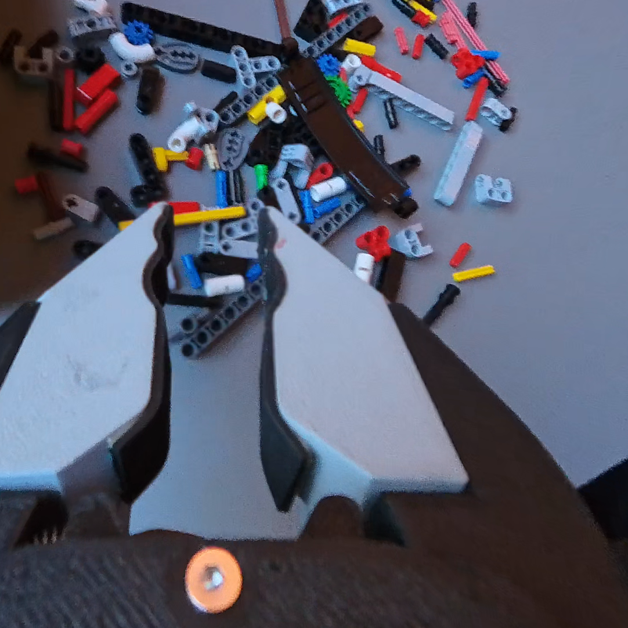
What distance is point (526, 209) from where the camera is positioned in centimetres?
28.8

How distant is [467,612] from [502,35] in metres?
0.333

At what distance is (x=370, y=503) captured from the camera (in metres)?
0.070

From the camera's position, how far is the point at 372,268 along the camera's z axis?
9.29 inches

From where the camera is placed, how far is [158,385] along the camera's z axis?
75mm

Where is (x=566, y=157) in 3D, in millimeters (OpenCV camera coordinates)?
(144, -97, 306)

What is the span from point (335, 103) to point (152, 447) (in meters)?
0.207

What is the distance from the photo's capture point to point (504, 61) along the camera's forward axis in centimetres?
29.8

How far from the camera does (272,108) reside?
0.215 metres

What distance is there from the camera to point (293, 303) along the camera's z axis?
0.315 feet

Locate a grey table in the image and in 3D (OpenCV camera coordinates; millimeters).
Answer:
(595,300), at (149, -12, 299)

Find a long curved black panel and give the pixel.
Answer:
(342,137)

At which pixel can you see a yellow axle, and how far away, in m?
[206,216], 0.196 m

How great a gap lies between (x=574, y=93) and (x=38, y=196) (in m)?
0.323

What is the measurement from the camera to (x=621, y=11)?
34.7cm

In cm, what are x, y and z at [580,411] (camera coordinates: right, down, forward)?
(13.0, 4.6, 28.3)

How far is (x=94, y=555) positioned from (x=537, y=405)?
25.7cm

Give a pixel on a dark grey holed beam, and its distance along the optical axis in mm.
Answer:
(219, 324), 200 mm

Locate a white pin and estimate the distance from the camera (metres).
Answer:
(222, 283), 0.200 metres

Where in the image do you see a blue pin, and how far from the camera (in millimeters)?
[190, 269], 196 millimeters
